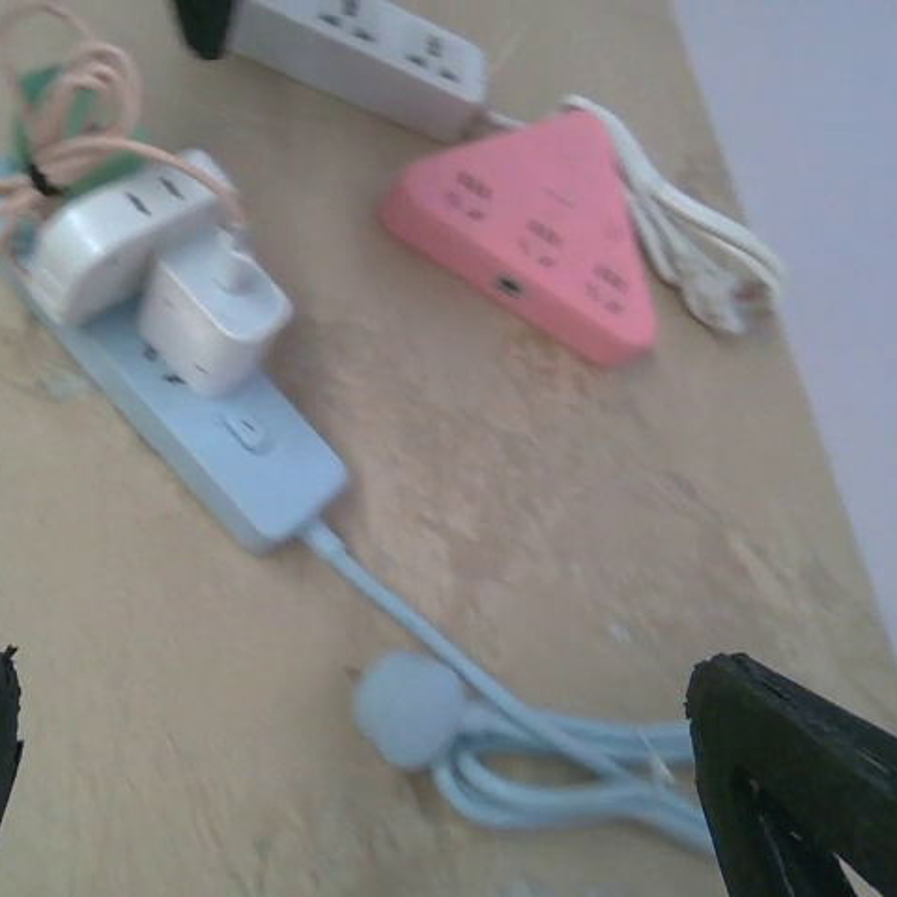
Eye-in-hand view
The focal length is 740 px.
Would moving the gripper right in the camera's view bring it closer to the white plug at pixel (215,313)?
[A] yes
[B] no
B
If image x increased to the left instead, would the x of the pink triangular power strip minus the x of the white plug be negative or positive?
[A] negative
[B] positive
A
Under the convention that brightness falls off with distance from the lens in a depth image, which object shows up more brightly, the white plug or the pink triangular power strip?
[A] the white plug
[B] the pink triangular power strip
A
